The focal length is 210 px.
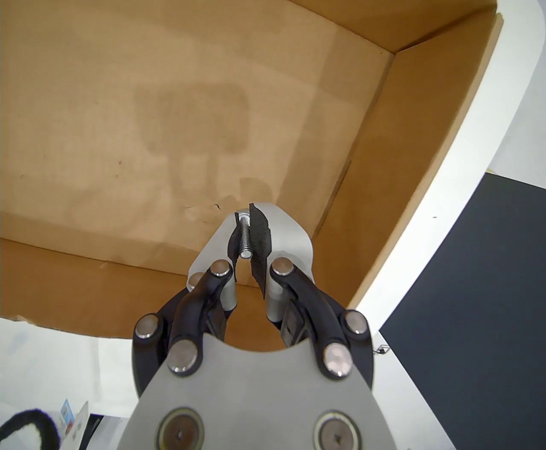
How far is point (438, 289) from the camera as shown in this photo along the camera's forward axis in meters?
0.23

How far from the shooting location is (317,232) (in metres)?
0.17

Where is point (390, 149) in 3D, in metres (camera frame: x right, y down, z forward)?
(0.073, -0.040, 0.112)

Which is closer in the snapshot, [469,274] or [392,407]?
[469,274]

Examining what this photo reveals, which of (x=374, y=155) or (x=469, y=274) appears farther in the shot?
(x=469, y=274)

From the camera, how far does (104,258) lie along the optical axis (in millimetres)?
161

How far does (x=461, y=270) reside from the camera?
21.8 centimetres

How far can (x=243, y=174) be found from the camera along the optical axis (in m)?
0.15

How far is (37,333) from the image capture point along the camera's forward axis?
191 millimetres

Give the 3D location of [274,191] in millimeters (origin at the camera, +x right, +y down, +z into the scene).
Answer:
(9, -21, 156)

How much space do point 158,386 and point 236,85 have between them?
0.487ft

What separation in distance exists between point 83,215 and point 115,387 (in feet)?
0.77

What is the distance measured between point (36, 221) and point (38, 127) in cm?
6.9

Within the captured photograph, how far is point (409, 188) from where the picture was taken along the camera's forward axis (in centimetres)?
9.6

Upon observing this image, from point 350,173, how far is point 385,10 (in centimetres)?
9.0

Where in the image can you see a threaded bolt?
(244, 240)

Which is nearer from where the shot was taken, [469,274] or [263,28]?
[263,28]

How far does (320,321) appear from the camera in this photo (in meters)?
0.07
